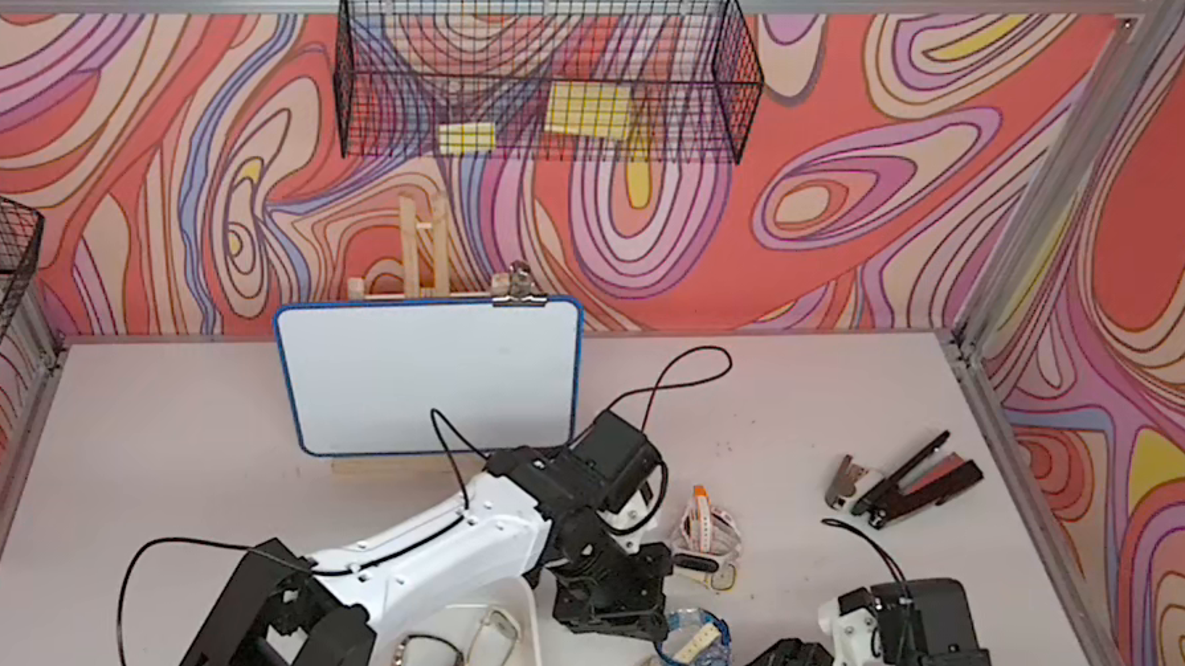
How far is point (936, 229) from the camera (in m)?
1.149
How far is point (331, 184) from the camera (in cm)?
109.4
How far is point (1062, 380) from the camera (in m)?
1.086
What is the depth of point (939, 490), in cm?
104.9
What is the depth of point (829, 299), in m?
1.237
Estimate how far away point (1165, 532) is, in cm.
92.2
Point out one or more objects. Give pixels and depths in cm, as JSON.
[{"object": "white orange strap watch", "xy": [703, 527], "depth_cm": 98.7}, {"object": "yellow sticky note", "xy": [587, 109], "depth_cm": 91.1}, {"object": "black red pliers", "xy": [932, 473], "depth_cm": 107.5}, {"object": "black binder clip", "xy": [518, 295], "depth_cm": 92.1}]
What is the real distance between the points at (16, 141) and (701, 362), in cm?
75.5
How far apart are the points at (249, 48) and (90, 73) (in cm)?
16.8
